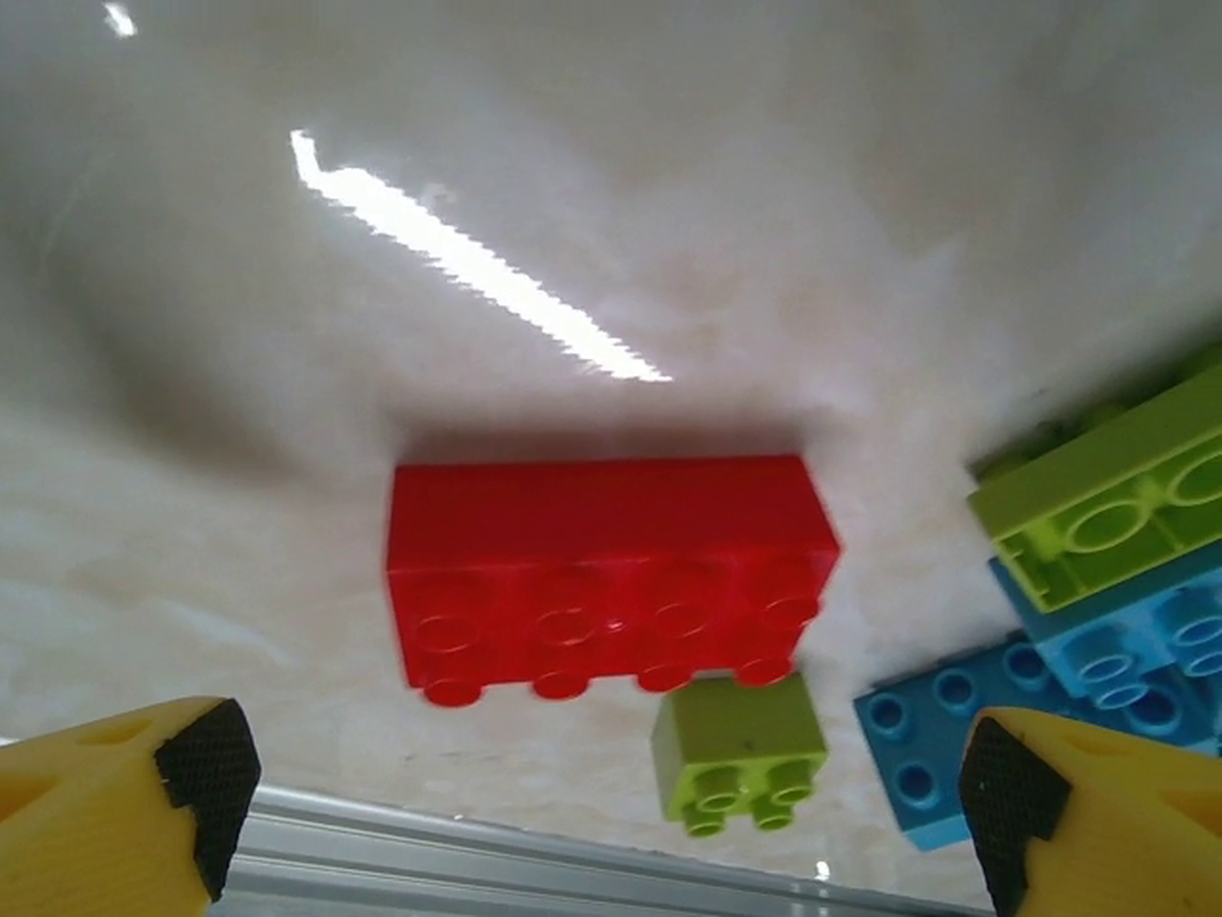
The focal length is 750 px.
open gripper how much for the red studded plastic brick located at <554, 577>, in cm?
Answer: 3.3
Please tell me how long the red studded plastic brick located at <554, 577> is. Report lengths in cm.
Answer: 6.2
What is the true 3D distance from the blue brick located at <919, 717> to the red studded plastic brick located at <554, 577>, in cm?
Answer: 11.4
